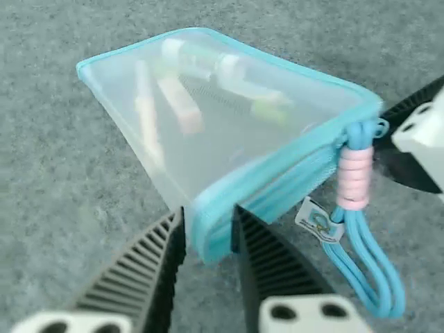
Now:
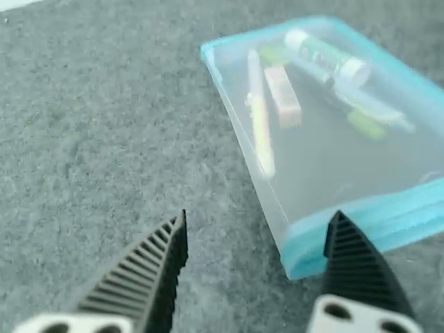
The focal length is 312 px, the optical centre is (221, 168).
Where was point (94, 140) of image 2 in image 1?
out of view
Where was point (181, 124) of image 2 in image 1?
[73, 160]
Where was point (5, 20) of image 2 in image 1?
out of view
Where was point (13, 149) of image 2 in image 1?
out of view
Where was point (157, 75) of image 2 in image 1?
[45, 103]
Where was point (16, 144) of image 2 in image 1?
out of view
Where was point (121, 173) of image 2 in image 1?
[1, 221]
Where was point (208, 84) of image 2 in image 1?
[104, 114]
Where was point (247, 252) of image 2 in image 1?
hidden
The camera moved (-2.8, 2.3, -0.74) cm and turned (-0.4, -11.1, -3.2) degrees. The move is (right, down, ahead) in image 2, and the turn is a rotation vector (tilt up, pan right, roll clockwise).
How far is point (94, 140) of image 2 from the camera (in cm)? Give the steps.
In image 1: out of view, so can't triangulate
Depth ≈ 25.4 cm
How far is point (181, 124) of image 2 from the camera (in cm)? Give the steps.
In image 1: (73, 160)
Lens distortion: small
Corrected for the turn = (73, 160) rotated by (0.4, 11.1, 3.2) degrees = (142, 152)
Disparity in x = 142 − 181 = -39 px
Pixels from centre = 142 − 221 = -79 px
Depth = (focal length × move right − pixels from centre × move ahead) ÷ disparity = (312 × (-2.8) − (-79) × (-0.74)) ÷ (-39) = (-873.6 − 58.46) ÷ (-39) = -932.06 ÷ (-39) = 23.9 cm
